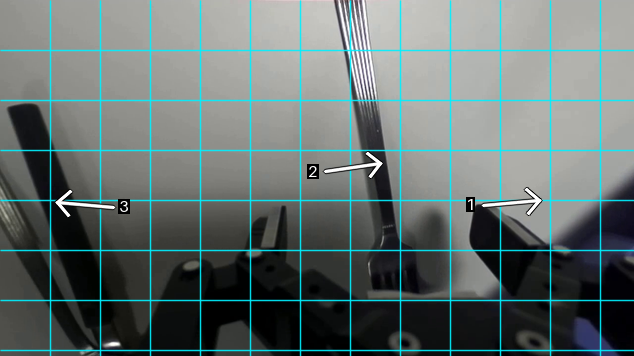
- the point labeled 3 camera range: 0.16m
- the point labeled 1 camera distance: 0.19m
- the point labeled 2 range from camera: 0.18m
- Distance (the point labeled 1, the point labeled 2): 0.09m
